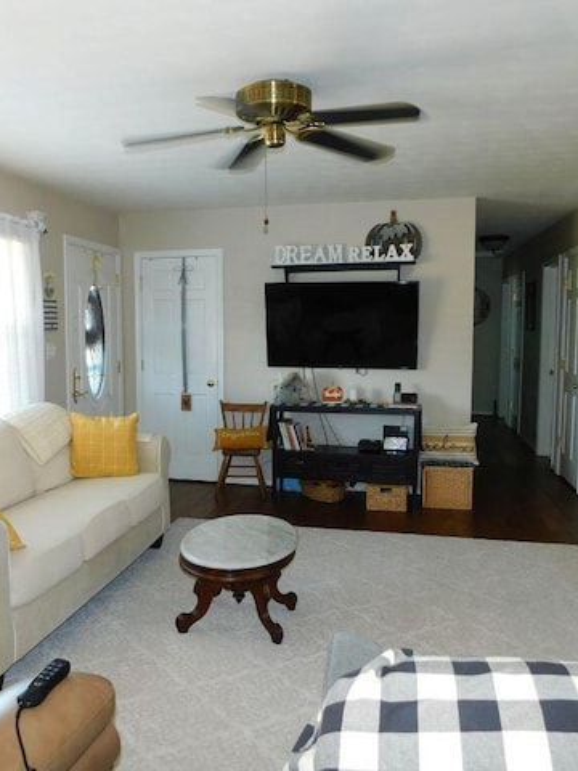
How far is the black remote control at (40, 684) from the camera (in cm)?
143.3
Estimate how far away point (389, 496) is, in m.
5.004
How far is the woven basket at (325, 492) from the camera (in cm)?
522.7
